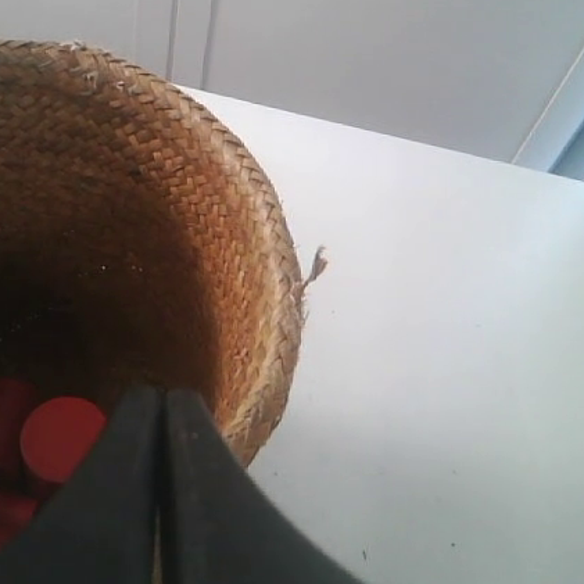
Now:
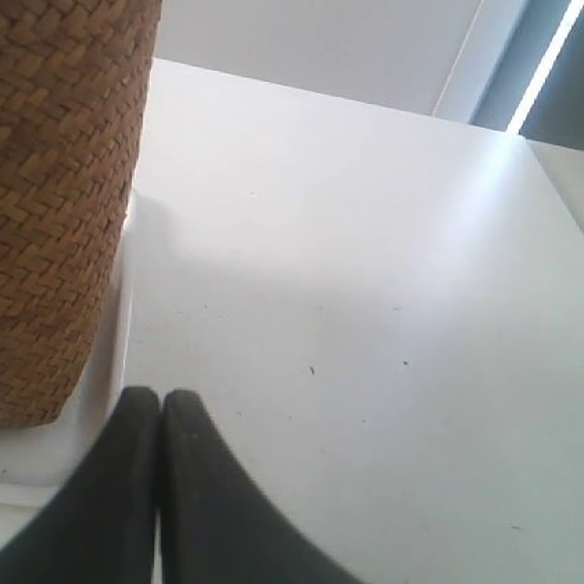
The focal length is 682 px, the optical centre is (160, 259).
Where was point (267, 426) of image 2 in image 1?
out of view
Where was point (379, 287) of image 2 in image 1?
[447, 443]
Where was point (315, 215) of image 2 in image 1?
[395, 342]
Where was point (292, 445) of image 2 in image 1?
out of view
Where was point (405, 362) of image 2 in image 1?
[458, 542]
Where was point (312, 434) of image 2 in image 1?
out of view
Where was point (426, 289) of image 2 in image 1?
[494, 443]
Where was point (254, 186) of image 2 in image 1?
[337, 302]
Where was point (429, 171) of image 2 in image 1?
[525, 265]
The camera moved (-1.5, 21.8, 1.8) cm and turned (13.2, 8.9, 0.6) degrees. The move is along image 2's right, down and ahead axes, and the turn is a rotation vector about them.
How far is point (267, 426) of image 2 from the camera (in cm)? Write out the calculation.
In image 1: out of view, so can't triangulate
Depth by eye ≈ 33.7 cm
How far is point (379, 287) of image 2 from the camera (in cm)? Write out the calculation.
In image 1: (447, 443)
Lens distortion: small
With the camera's turn undone = (447, 443) rotated by (-13.2, -8.9, -0.6) degrees = (352, 608)
Parallax in y = 608 - 287 = 321 px
Pixels from centre = 608 - 259 = 349 px
Depth = (focal length * move down - pixels from centre * move ahead) / parallax = (682 * 21.8 - 349 * 1.8) / 321 = (14867.6 - 628.2) / 321 = 14239.4 / 321 = 44.4 cm
